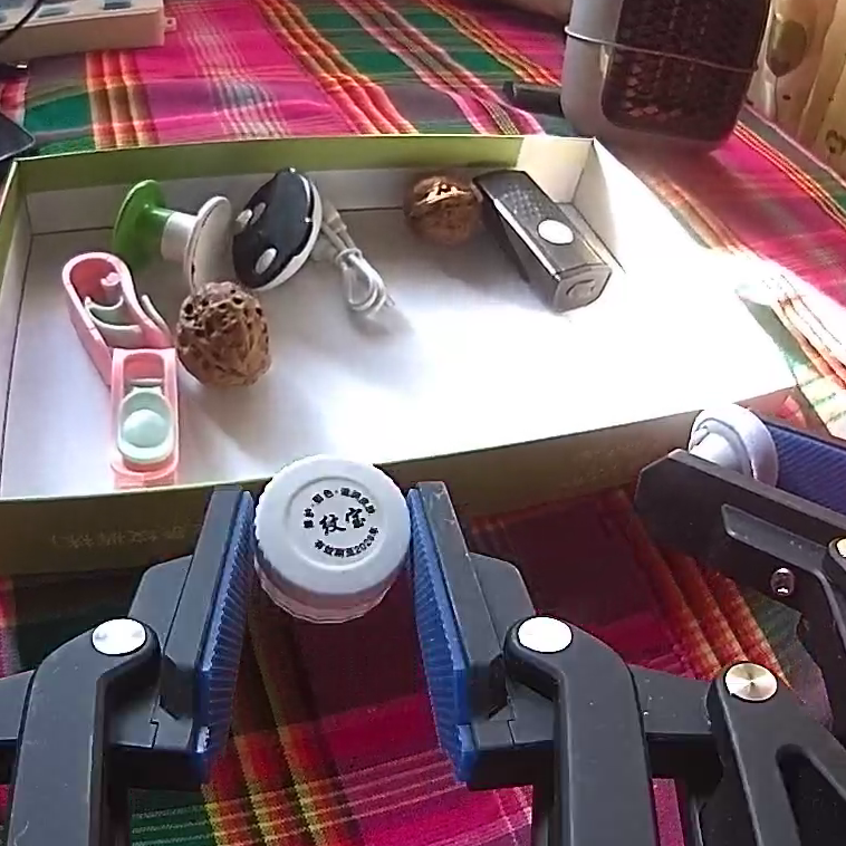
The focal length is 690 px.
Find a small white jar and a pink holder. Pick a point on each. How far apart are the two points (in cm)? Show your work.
Small white jar: at (329, 554), depth: about 10.8 cm
Pink holder: at (128, 375), depth: about 18.6 cm
Gap across the image: about 6.1 cm
Depth gap = 18.6 - 10.8 = 7.8 cm
Distance = sqrt(gap across the image^2 + depth gap^2) = sqrt(6.1^2 + 7.8^2) = 9.9 cm
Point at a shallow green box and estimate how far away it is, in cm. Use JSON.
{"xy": [553, 453], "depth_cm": 16.4}
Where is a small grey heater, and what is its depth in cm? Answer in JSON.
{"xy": [664, 40], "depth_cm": 30.8}
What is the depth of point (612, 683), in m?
0.068
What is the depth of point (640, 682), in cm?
7.2
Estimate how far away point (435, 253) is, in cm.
26.5
